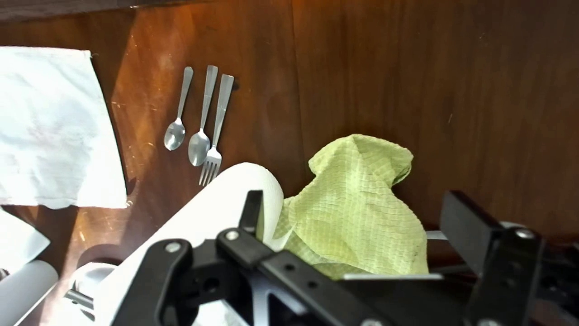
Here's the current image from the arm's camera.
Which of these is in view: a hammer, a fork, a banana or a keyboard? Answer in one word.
Fork

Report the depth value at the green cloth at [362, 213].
48.8 cm.

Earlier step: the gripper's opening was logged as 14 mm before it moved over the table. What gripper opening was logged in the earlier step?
The logged gripper opening was 14 mm.

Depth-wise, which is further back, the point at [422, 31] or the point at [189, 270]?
The point at [422, 31].

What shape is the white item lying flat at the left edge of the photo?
Roughly rectangular

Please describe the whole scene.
A dark brown wooden surface is seen from above, with two spoons and a fork laid side by side on it. A crumpled yellow-green cloth sits near a black gripper at the bottom, and a flat white cloth or napkin lies at the left. Other white items are partly in view toward the lower left.

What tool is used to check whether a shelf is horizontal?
A spirit level

